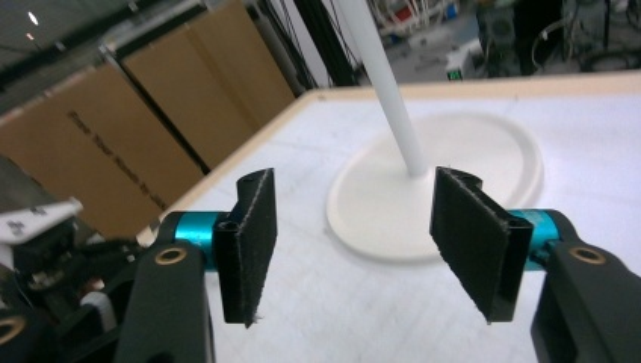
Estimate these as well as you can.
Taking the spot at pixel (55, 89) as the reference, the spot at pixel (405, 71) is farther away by 0.67 meters.
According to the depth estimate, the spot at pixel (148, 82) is 1.76 meters from the camera.
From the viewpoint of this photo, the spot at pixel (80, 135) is 1.63 meters away.
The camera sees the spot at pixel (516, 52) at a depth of 1.42 meters.
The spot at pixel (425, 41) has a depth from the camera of 2.46 meters.
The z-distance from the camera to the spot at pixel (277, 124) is 0.69 meters.
